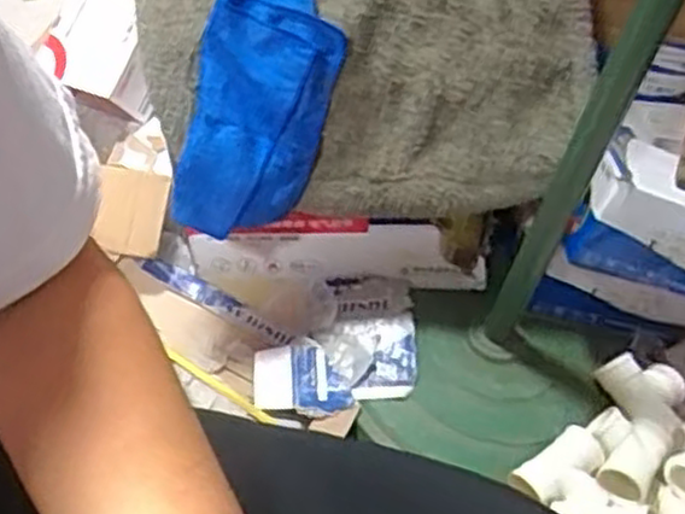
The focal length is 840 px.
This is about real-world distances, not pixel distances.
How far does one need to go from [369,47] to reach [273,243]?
0.336 meters

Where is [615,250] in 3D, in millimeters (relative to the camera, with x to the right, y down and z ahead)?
(328, -11, 1075)

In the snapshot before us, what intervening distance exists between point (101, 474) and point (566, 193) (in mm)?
803

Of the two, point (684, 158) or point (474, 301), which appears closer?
point (684, 158)

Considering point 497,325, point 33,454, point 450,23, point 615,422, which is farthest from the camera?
point 497,325

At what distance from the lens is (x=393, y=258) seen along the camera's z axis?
3.906 ft

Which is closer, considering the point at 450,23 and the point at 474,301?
the point at 450,23

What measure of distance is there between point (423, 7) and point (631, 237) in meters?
0.367

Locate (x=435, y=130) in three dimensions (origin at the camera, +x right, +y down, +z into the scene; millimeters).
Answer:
(109, -152, 1014)

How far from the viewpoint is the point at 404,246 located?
1174mm

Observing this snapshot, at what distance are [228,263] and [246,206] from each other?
20.9 centimetres

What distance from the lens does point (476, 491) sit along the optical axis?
0.424m

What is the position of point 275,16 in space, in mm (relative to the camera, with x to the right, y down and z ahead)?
(-75, -268, 914)

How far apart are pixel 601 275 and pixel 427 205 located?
23.9 centimetres

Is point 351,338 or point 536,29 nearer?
point 536,29

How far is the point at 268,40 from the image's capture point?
0.923 metres

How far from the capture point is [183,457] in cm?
34.5

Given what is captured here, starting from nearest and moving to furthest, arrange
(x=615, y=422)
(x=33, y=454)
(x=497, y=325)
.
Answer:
(x=33, y=454), (x=615, y=422), (x=497, y=325)

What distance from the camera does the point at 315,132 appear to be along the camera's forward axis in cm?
97.1

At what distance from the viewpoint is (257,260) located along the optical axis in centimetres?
120.0

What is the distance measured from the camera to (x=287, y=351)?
1.156 m

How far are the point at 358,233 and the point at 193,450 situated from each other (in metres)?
0.827

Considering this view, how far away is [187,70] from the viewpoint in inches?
36.76
